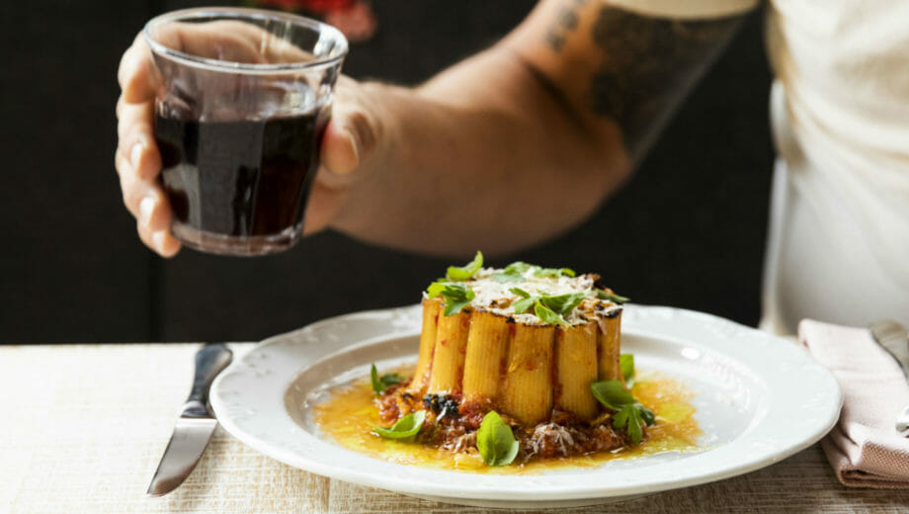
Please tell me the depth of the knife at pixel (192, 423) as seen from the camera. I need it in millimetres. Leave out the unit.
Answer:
644
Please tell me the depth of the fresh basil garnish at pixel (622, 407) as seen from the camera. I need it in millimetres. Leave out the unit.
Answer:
635
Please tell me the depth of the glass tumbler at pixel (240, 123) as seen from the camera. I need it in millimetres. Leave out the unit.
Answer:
666
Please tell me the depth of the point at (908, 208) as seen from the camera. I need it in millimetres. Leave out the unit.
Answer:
835
